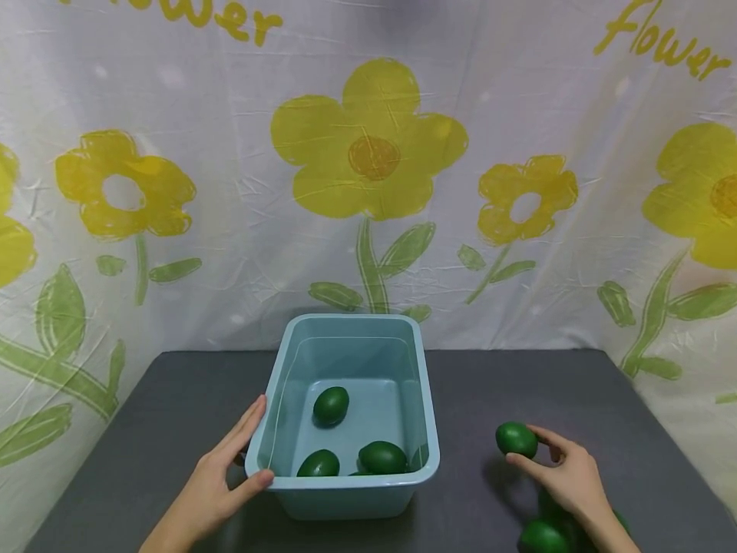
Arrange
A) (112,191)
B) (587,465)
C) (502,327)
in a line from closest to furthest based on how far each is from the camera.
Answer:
(587,465), (112,191), (502,327)

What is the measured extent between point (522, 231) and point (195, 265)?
0.578 m

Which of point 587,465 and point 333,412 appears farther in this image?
point 333,412

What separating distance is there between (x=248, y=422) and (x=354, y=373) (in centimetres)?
29.4

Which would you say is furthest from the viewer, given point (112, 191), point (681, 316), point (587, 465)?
point (681, 316)

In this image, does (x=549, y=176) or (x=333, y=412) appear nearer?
(x=549, y=176)

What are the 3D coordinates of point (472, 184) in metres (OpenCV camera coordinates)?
(0.167, -0.163, 0.581)

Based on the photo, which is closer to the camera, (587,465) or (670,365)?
(587,465)

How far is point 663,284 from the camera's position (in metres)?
0.628

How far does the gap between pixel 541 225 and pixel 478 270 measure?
5.57 inches

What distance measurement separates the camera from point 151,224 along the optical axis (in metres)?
0.605

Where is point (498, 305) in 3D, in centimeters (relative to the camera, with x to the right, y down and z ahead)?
(27.4, 6.8, 75.5)

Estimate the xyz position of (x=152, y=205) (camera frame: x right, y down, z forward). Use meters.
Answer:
(-0.322, -0.118, 0.583)

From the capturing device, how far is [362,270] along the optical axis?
2.247 feet

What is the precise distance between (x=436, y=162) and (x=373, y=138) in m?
0.102

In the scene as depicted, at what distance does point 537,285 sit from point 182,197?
2.150ft

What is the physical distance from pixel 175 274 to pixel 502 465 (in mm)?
658

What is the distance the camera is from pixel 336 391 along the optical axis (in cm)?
67.4

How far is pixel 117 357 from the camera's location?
65.6 centimetres

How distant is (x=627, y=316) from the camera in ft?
2.384

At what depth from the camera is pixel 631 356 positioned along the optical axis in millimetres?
742

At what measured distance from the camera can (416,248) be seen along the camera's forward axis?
2.205 feet

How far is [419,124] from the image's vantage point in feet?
1.650
